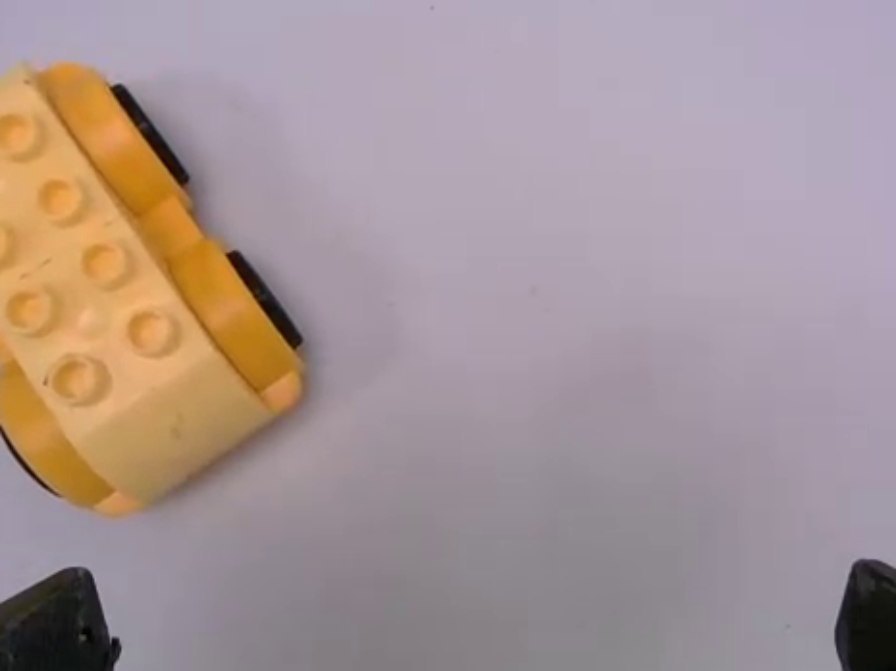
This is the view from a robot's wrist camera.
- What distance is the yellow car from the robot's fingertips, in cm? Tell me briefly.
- The yellow car is 9.9 cm away.
